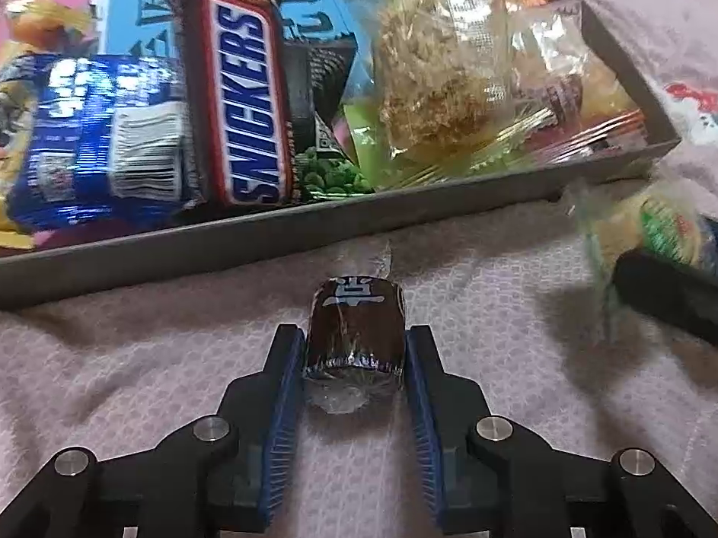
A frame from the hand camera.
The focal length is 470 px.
Q1. Does the small dark wrapped chocolate cake fit in 6 centimetres of space side to side?
A1. yes

Q2. How far away from the viewer does the grey tray sit? A rough figure will do. Don't use digits.
A2. eleven centimetres

Q3. What's the depth of the blue packet in this frame? A rough figure will do. Don't use digits.
A3. twelve centimetres

